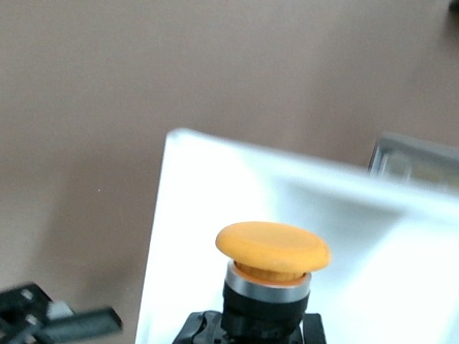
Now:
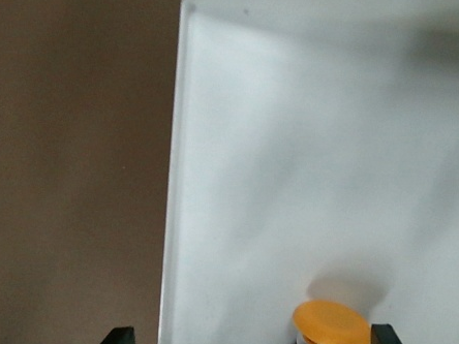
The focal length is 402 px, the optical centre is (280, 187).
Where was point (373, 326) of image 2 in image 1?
on the gripper
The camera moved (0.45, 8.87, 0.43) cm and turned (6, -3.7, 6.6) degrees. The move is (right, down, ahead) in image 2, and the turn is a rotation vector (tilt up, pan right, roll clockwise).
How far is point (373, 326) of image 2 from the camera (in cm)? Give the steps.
Same point in image 1: it moves with the camera, so can't triangulate
Depth ≈ 14.8 cm
